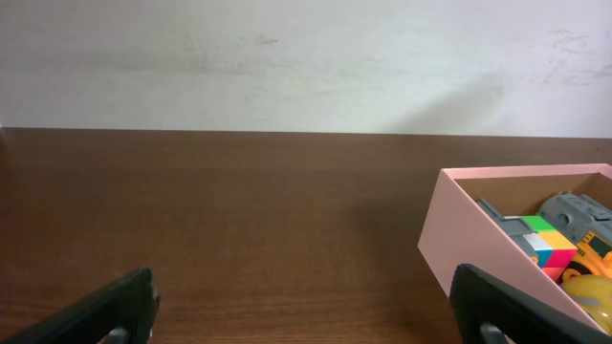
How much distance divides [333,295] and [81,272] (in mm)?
249

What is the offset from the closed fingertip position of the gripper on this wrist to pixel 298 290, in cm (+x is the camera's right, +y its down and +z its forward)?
(-0.7, 7.8, 20.0)

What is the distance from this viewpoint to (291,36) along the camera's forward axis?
531 millimetres

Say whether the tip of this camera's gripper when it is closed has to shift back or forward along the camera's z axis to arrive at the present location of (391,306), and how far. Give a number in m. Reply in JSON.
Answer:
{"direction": "forward", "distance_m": 0.188}

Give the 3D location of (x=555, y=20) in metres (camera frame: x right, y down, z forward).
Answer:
(0.434, -0.266, 0.537)

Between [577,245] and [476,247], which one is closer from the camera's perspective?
[476,247]

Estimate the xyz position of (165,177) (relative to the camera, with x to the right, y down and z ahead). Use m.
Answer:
(-0.210, 0.007, 0.460)

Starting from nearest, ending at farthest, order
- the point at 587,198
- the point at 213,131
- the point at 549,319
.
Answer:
the point at 549,319
the point at 587,198
the point at 213,131

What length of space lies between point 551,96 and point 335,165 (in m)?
0.465

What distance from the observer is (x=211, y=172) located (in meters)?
0.478

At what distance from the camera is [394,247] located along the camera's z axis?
13.76 inches

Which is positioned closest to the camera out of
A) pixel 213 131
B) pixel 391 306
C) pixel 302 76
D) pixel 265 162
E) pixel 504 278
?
pixel 504 278

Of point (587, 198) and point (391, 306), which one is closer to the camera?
point (391, 306)

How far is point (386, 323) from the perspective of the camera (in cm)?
26.9

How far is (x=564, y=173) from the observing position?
31.7 centimetres

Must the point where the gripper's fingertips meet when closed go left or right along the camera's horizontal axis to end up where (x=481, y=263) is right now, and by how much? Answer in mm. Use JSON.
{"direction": "right", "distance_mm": 141}

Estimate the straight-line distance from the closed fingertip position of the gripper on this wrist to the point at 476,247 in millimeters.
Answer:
213

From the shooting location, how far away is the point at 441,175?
304 millimetres

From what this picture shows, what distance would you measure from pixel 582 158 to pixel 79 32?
91.8 cm

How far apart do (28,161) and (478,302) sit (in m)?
0.631

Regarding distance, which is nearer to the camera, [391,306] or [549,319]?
[549,319]

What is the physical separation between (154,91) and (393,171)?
45.0cm

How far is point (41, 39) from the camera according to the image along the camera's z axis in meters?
0.518

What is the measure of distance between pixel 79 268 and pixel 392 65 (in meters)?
0.544

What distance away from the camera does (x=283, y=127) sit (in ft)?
2.013

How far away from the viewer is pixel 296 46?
53.9 centimetres

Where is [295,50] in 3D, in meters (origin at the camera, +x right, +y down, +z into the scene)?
(-0.021, -0.215, 0.542)
